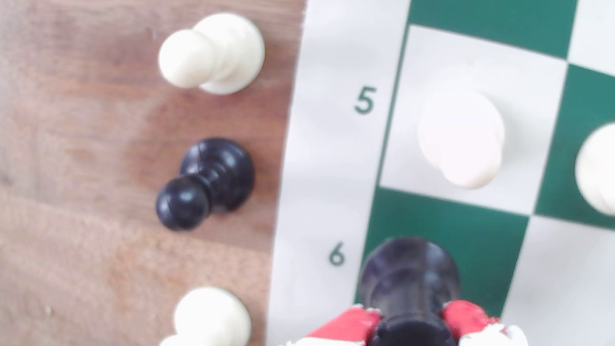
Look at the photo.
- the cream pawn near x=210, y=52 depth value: 110 millimeters
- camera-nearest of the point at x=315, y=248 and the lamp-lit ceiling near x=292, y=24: no lamp-lit ceiling in this image
